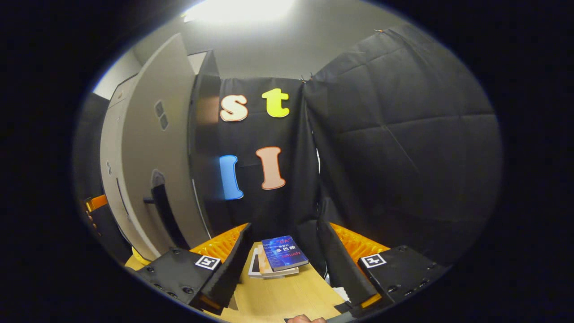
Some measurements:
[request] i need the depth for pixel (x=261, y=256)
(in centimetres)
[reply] 59.0cm
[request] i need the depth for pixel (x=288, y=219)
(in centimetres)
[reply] 100.2cm
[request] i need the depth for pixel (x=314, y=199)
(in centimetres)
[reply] 96.9cm
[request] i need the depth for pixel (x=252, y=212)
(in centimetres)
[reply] 90.6cm
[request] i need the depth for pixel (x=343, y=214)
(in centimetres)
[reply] 77.9cm
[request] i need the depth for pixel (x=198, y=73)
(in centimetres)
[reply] 28.6cm
